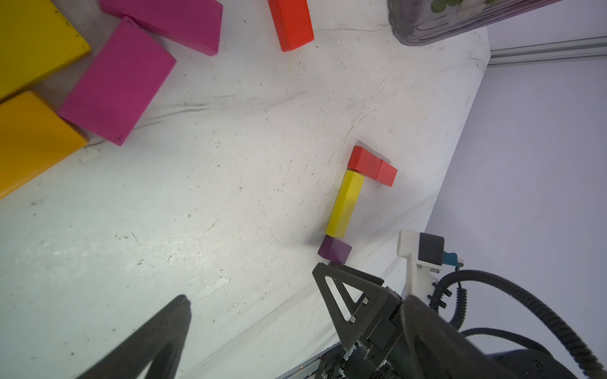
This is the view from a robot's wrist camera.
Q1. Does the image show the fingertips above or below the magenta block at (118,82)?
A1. Below

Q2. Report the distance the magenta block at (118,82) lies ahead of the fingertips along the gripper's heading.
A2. Approx. 6.6cm

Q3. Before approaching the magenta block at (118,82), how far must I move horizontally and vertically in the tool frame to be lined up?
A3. 9.9cm to the left; 8.3cm up

